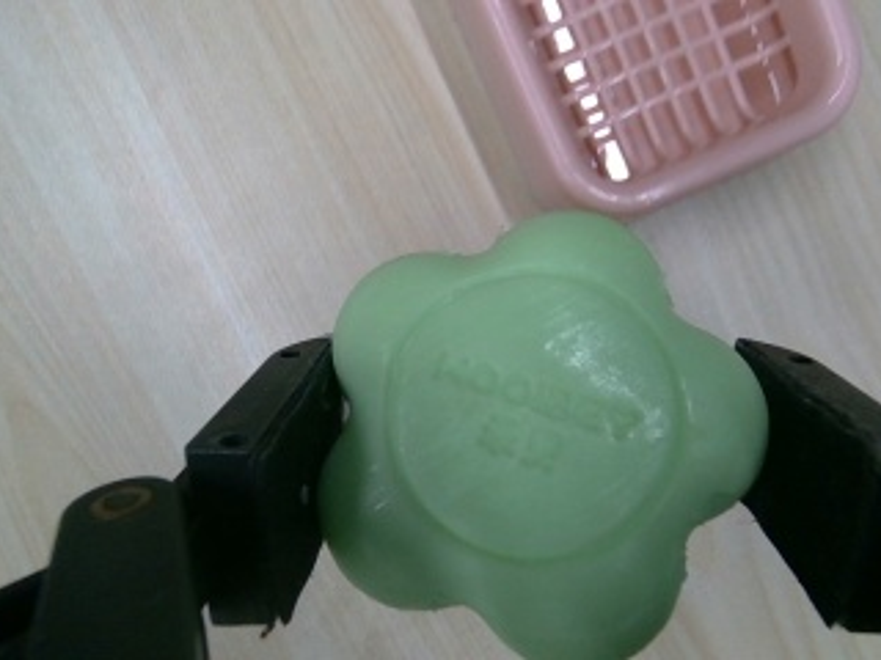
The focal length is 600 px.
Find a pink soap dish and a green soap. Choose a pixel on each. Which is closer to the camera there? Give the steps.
Pink soap dish: at (653, 92), depth ≈ 16.5 cm
Green soap: at (554, 433), depth ≈ 6.3 cm
Depths: 6.3 < 16.5
Answer: green soap
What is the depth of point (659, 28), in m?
0.164
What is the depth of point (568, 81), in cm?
16.3
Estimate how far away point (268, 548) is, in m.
0.061
